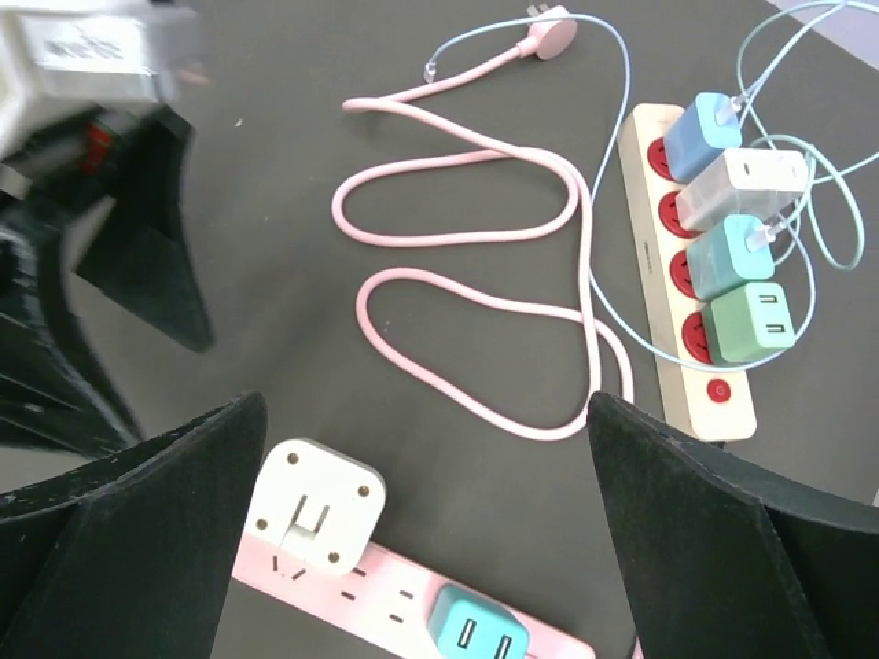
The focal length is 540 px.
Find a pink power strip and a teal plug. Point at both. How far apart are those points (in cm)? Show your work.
Pink power strip: at (379, 603), depth ~ 28.2 cm
Teal plug: at (721, 261), depth ~ 32.8 cm
Gap in the image plane ~ 27.7 cm
Depth gap = 32.8 - 28.2 = 4.6 cm
Straight-line distance = sqrt(gap in the image plane**2 + depth gap**2) = sqrt(27.7**2 + 4.6**2) = 28.1 cm
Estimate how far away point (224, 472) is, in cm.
12.1
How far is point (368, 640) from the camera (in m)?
0.277
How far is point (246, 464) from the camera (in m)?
0.135
